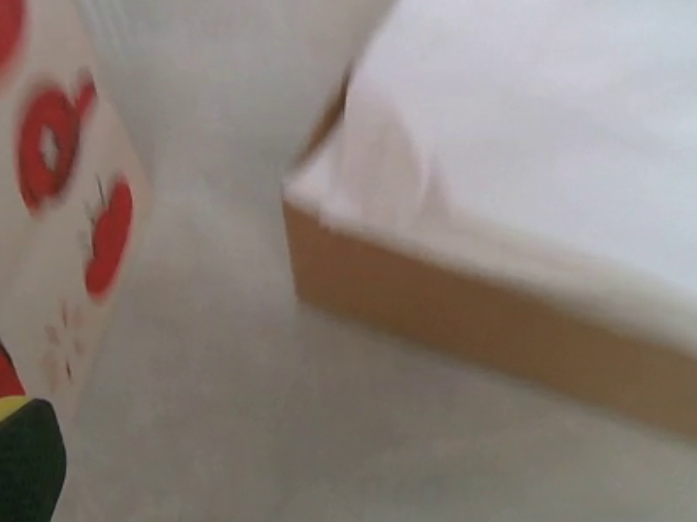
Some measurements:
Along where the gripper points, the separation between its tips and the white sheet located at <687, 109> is 12.3 cm.
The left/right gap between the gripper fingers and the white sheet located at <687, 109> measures 9.3 cm right.
